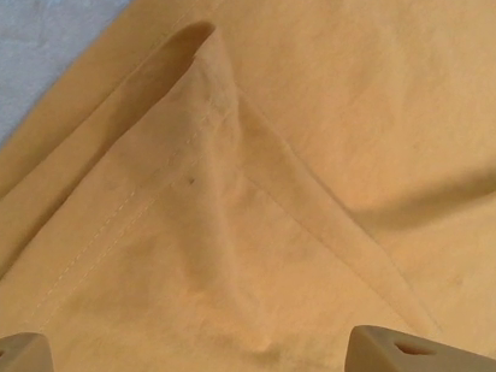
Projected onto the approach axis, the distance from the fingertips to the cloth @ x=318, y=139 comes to 108 millimeters.
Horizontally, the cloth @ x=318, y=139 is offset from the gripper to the right.
